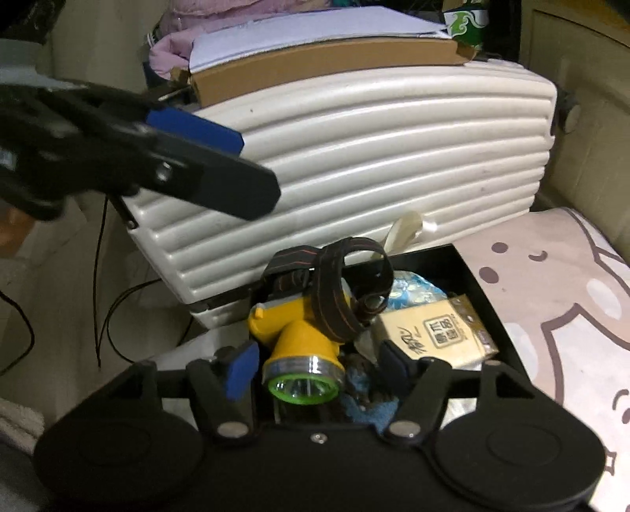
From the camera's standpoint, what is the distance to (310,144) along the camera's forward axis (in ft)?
0.645

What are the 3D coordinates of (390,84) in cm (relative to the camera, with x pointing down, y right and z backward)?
(-13.8, 5.0, -17.9)

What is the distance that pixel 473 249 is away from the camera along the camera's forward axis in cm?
31.1

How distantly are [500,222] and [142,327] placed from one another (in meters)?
0.634

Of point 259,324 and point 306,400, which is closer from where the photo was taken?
point 306,400

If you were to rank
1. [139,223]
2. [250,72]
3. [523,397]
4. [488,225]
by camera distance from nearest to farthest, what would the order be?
1. [523,397]
2. [250,72]
3. [139,223]
4. [488,225]

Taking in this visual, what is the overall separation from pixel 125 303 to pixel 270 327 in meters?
0.520

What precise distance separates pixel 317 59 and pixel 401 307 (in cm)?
19.2

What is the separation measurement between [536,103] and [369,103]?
20.7 centimetres

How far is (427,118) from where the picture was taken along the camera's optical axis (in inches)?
8.04

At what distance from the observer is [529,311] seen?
0.244 metres

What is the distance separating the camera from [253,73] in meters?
0.162

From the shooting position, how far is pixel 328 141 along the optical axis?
19.9 centimetres

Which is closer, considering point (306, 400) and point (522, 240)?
point (306, 400)

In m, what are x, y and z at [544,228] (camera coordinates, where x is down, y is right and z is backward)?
(-0.060, 0.307, -0.314)

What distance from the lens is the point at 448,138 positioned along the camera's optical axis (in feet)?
0.734

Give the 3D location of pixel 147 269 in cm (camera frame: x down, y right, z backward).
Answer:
(-0.6, -40.2, -58.9)

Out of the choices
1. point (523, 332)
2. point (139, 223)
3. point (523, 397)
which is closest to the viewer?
point (523, 397)

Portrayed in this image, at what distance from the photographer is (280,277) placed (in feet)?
0.688

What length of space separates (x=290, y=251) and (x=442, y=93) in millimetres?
179

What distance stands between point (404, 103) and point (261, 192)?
0.170 meters

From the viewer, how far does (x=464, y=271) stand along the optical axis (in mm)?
217

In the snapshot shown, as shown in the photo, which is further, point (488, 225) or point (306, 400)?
point (488, 225)
